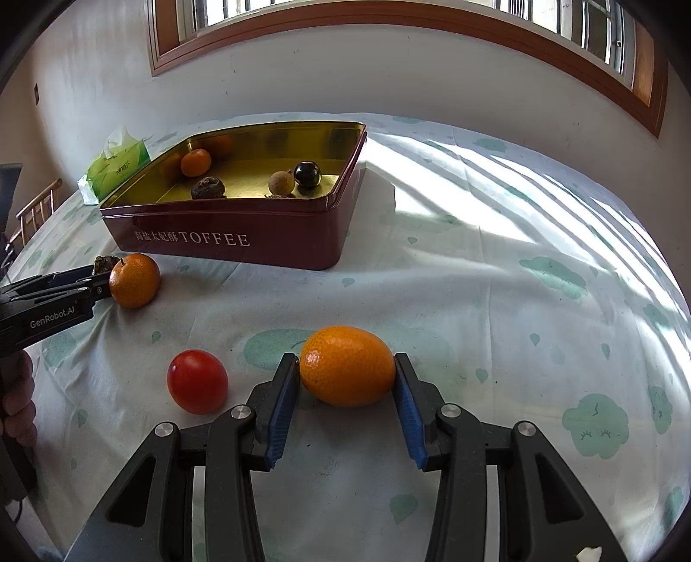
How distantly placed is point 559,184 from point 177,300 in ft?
1.689

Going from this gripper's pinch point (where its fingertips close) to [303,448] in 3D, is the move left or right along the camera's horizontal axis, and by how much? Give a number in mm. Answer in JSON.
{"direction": "left", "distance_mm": 19}

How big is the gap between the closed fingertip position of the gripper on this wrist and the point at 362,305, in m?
0.039

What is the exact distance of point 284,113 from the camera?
0.454m

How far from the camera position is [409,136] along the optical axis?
35.6 cm

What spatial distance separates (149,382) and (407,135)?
44.5 cm

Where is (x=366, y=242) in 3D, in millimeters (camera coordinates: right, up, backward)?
(16, 37, -189)

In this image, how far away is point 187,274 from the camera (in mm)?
171

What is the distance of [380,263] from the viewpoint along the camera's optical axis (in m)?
0.175

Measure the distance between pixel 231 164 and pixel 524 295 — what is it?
1.137ft

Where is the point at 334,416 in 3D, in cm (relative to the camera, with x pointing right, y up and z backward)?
(-0.4, -5.6, -11.3)

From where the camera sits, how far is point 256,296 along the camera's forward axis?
15.7 centimetres

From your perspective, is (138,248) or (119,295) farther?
(138,248)

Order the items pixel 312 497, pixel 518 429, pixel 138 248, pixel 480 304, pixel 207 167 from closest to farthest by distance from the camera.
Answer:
1. pixel 518 429
2. pixel 312 497
3. pixel 480 304
4. pixel 138 248
5. pixel 207 167

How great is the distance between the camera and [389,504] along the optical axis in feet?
0.281

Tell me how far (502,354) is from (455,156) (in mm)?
294

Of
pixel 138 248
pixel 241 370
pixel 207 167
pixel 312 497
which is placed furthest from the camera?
pixel 207 167

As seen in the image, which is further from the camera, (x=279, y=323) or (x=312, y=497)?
(x=279, y=323)

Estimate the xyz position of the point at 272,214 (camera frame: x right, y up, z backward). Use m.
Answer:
(-0.041, 0.045, -0.142)

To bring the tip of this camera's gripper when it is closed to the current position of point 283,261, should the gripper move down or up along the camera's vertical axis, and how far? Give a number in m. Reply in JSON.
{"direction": "up", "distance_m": 0.058}

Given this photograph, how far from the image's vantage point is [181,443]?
0.062 meters

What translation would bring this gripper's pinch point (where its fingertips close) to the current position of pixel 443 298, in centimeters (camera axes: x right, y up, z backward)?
(5.9, 3.4, -2.6)

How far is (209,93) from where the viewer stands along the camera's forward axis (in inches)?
21.79

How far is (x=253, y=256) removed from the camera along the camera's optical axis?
0.558 ft

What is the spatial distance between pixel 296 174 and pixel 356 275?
5.08 inches

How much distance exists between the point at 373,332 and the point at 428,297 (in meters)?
0.042

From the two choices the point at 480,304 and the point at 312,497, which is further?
the point at 480,304
